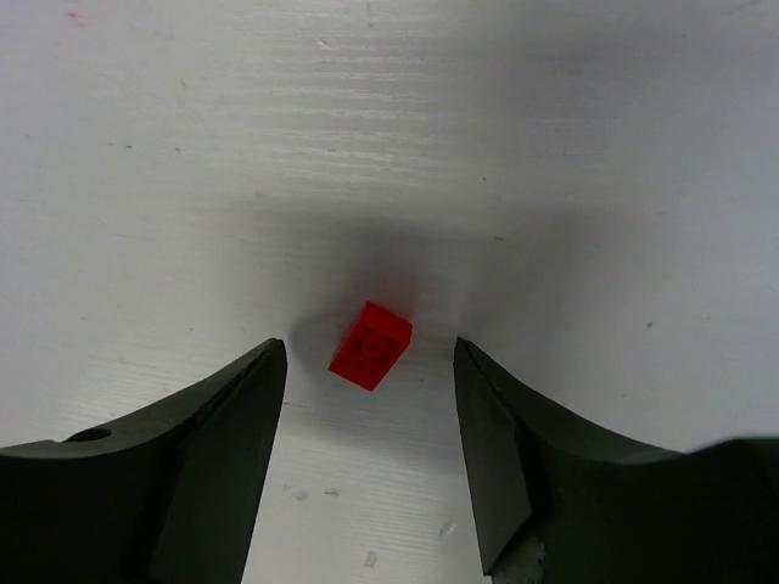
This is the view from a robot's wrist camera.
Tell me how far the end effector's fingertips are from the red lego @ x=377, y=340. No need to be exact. The gap is 11 mm.
